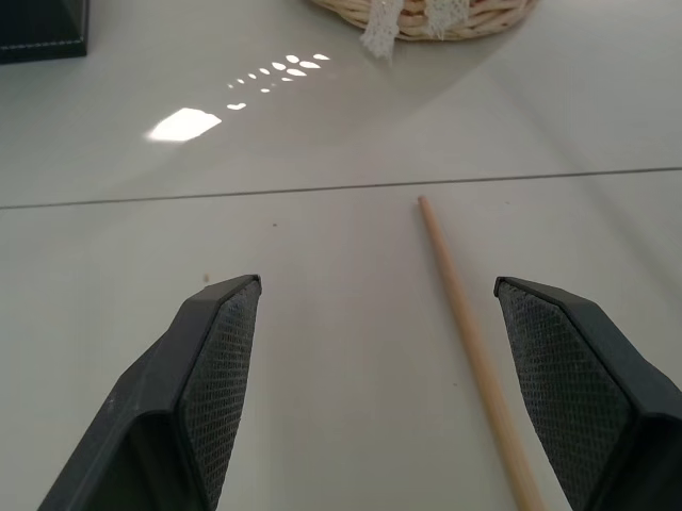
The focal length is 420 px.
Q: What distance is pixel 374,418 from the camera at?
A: About 5.6 inches
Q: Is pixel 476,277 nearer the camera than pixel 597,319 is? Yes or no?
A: No
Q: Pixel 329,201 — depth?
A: About 7.8 inches
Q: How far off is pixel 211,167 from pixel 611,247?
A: About 7.5 inches
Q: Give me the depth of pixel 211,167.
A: About 8.2 inches
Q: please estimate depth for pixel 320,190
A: About 8.0 inches
